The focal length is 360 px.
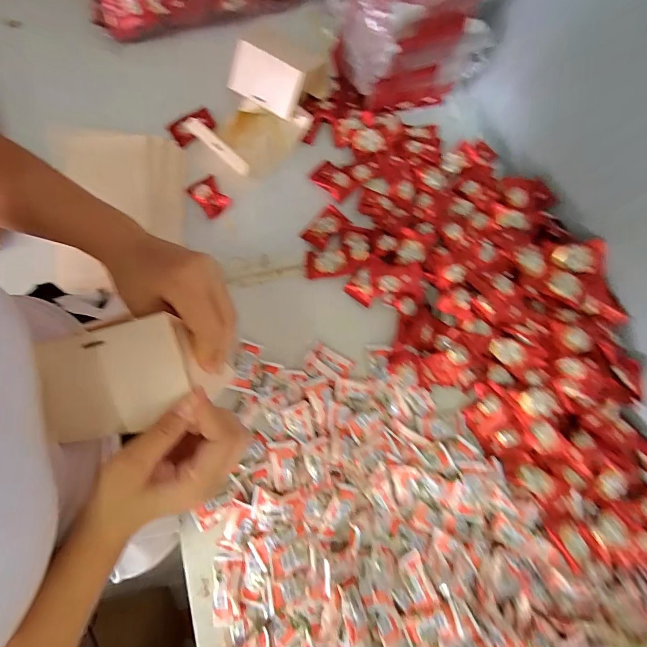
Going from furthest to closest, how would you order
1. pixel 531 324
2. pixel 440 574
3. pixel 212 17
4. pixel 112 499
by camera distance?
pixel 212 17 > pixel 531 324 > pixel 440 574 > pixel 112 499

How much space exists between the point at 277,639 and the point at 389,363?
390mm

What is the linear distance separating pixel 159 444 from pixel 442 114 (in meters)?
0.798

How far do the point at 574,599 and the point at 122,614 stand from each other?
3.170 ft

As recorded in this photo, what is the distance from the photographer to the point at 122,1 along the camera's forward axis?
22.54 inches

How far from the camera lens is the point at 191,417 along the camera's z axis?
0.235 meters

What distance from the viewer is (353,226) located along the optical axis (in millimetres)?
635

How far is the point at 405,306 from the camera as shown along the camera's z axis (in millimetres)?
605

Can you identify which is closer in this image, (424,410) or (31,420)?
(31,420)

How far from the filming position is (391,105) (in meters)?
0.694

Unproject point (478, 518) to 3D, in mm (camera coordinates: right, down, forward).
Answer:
(217, 275, 536)

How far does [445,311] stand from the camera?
60.8 centimetres

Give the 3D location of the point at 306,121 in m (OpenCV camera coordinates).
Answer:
(-0.030, -0.347, 0.615)

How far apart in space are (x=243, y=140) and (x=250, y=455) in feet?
1.692

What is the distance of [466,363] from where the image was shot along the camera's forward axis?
0.565 metres

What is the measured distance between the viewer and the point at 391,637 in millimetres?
483

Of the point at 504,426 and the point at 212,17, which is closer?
the point at 504,426

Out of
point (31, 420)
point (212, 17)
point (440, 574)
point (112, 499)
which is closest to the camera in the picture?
point (31, 420)

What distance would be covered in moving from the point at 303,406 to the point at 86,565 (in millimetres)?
315

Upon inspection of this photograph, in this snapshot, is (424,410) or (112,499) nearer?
(112,499)

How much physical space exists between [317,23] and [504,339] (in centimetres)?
73.0

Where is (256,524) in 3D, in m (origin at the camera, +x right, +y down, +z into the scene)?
(-0.090, 0.268, 0.491)

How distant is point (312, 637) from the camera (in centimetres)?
46.5
